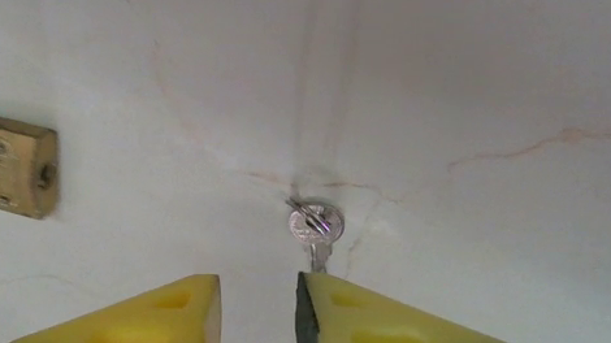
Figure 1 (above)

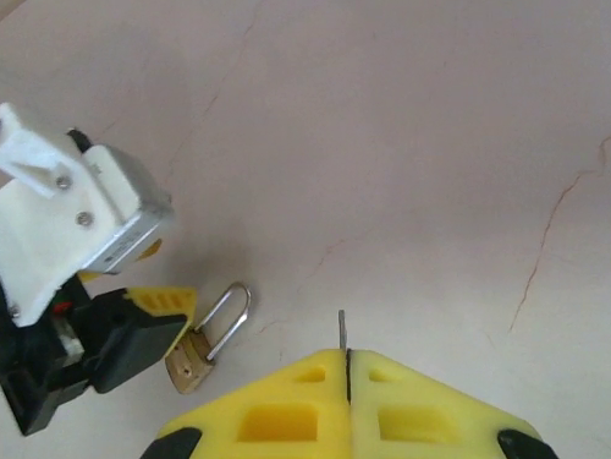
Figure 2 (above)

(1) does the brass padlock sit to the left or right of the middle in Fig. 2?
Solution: left
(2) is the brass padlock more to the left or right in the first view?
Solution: left
